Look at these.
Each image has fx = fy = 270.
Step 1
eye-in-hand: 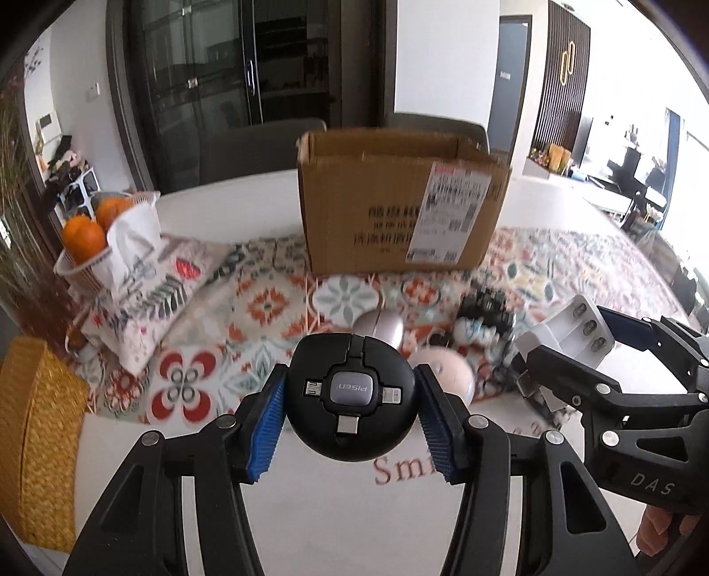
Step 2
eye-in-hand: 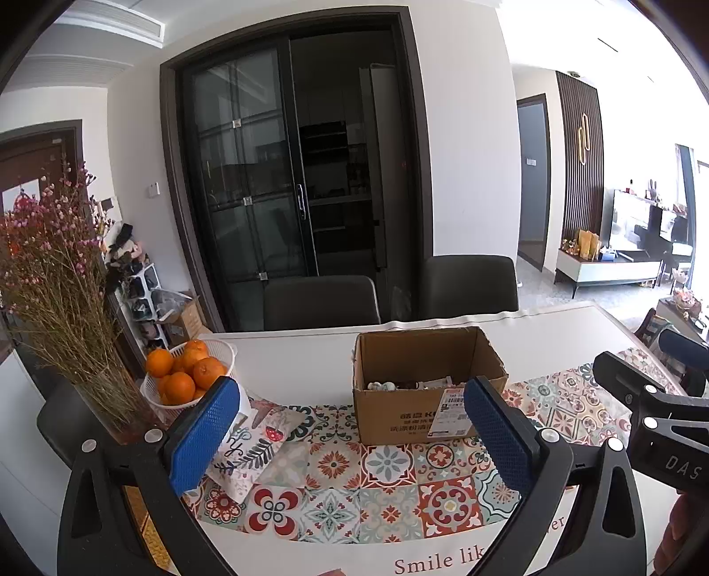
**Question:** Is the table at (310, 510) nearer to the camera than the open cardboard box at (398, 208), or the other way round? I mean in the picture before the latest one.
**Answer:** the table

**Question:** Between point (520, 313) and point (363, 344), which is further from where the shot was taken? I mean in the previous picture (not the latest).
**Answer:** point (520, 313)

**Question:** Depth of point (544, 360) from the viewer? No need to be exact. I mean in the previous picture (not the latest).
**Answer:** approximately 10 cm

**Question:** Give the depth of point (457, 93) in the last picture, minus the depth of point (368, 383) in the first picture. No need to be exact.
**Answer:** 101 cm

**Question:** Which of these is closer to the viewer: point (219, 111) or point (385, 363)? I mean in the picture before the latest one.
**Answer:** point (385, 363)

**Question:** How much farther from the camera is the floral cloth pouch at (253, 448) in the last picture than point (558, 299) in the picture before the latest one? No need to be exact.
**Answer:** 7 cm

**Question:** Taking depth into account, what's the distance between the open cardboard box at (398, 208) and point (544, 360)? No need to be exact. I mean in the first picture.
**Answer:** approximately 22 cm

